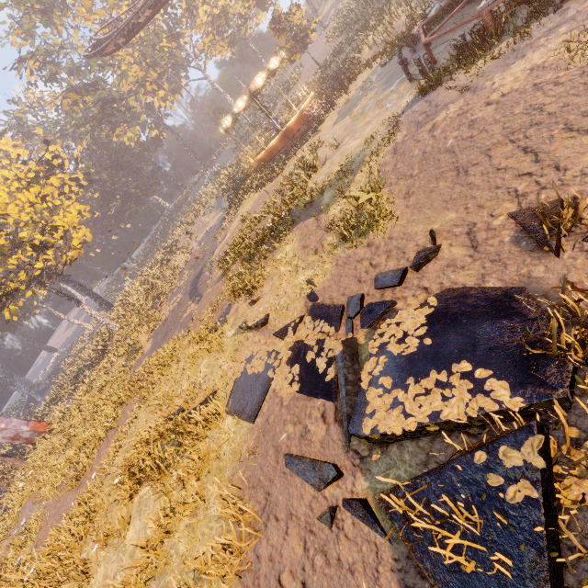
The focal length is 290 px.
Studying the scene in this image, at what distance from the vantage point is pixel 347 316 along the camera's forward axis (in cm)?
569

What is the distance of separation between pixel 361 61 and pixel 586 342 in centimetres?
2947

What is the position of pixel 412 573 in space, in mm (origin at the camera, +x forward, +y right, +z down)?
(2787, 1119, 2652)

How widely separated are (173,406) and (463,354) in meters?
7.31

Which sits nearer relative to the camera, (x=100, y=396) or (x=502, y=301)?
(x=502, y=301)

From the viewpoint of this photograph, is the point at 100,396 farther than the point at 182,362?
Yes

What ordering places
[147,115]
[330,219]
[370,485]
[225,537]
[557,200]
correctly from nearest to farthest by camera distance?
[370,485], [557,200], [225,537], [330,219], [147,115]

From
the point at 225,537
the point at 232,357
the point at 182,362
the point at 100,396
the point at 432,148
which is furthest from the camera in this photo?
the point at 100,396

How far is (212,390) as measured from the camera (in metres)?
7.88

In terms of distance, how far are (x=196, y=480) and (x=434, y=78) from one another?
39.3 feet

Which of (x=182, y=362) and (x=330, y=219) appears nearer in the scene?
(x=330, y=219)

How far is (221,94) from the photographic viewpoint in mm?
55188

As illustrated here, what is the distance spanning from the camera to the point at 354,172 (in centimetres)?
979

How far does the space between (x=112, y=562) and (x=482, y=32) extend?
51.3 ft

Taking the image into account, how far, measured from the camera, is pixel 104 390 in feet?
60.1

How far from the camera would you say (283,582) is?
11.8 feet

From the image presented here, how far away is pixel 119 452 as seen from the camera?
8484 millimetres

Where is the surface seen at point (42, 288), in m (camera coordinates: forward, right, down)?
(22.27, -19.03, -0.45)

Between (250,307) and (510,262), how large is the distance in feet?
22.0

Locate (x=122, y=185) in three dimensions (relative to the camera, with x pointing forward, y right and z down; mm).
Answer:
(55875, -32565, -20691)

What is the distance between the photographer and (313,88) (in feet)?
104

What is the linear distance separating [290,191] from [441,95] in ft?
21.4

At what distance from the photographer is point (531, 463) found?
2.26m
